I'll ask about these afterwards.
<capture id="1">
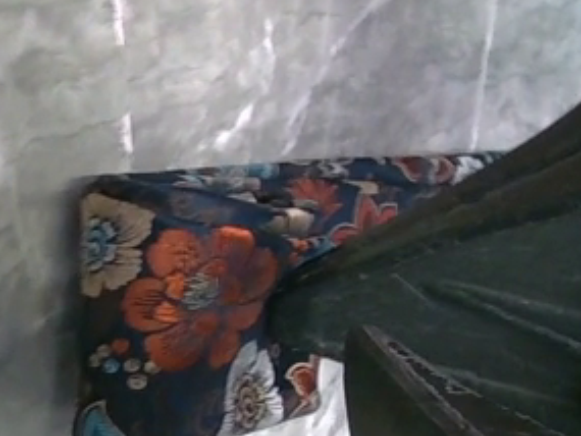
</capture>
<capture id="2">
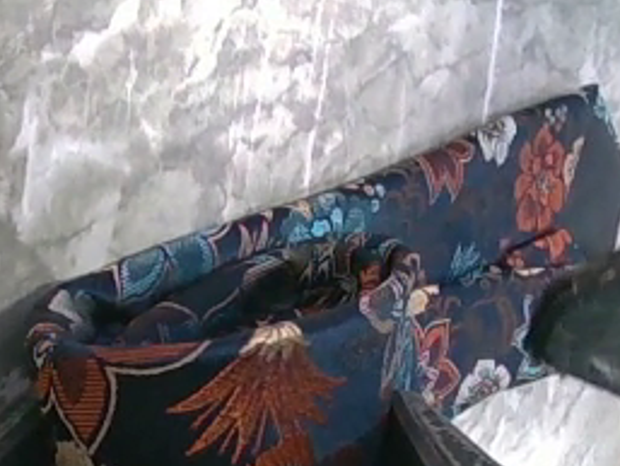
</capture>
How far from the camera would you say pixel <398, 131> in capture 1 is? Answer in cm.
27.6 cm

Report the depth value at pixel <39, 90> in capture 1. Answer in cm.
16.0 cm

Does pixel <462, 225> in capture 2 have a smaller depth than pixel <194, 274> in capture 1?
no

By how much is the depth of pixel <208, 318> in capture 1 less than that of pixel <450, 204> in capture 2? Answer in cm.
7.4 cm

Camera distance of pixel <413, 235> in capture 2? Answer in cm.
22.7 cm

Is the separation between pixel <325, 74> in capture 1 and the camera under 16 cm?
no

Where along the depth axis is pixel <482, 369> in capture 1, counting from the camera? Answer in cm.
17.1 cm

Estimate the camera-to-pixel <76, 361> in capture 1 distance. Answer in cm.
17.1 cm

